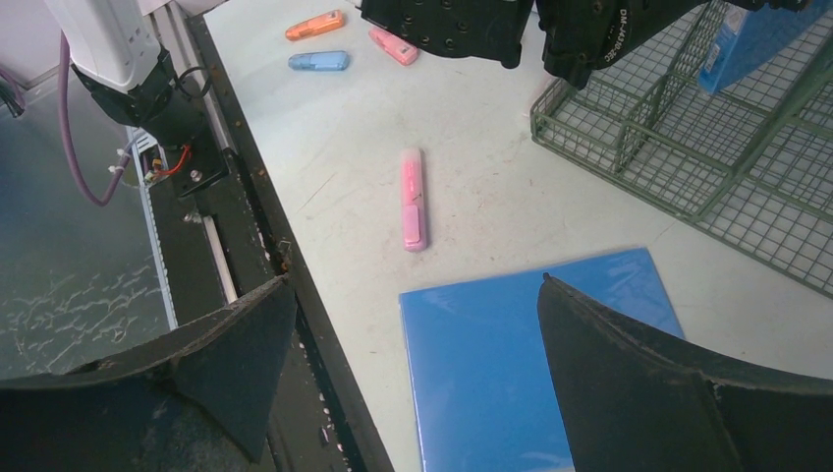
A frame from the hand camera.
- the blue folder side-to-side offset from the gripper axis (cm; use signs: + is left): -6
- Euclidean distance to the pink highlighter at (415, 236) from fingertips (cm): 27
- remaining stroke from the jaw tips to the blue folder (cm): 4
